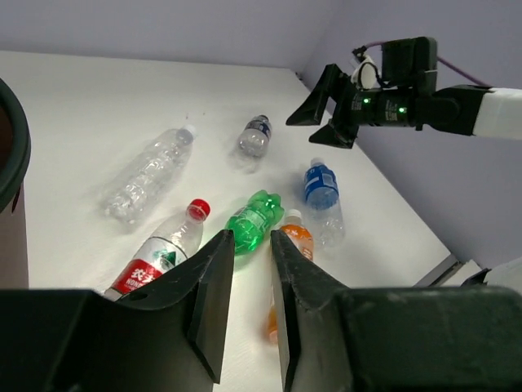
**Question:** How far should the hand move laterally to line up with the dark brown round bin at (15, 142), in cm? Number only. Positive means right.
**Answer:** -13.8

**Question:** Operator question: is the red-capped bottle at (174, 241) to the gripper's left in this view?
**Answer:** Yep.

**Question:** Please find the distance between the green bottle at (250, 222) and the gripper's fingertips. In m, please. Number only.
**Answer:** 0.321

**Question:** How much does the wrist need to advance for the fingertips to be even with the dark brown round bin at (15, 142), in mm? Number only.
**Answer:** 61

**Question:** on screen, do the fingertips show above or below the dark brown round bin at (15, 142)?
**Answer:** Below.

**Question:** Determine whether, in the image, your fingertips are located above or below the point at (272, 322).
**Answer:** Above.

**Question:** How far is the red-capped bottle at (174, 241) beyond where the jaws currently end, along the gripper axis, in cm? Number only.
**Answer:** 12.9

